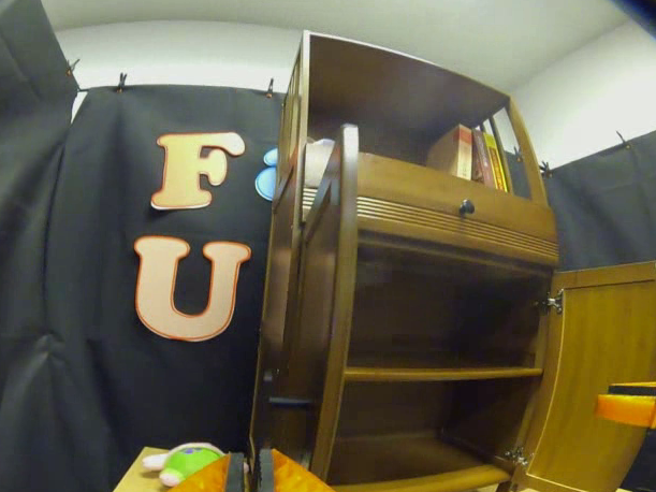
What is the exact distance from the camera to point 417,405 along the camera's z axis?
84.4 centimetres

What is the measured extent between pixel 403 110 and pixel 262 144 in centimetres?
47.1

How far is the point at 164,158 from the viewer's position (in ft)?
3.212

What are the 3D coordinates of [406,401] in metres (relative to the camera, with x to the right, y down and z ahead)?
(0.236, 0.464, 0.839)

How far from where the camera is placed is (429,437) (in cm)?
82.1

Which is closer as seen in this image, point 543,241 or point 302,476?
point 302,476

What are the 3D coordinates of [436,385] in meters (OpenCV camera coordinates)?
(0.325, 0.421, 0.864)

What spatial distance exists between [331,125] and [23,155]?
87.1 cm

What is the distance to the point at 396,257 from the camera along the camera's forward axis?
0.592 metres

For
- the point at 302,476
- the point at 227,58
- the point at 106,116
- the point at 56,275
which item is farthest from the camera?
the point at 227,58

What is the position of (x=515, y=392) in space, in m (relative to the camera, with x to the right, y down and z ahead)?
(0.452, 0.342, 0.635)

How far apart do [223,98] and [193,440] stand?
1343 mm

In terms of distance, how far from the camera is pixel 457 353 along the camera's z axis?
0.899 meters

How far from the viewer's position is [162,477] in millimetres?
465

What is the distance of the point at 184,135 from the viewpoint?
3.357 feet

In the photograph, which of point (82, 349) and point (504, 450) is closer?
point (504, 450)

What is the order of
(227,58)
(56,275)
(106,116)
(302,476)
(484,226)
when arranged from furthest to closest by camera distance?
(227,58) → (106,116) → (56,275) → (484,226) → (302,476)

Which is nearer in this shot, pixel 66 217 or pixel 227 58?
pixel 66 217

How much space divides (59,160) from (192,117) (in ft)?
1.576

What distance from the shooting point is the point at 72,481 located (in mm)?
531

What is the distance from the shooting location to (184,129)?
1038mm

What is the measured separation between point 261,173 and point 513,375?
3.013 ft

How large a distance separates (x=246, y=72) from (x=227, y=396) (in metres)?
1.388
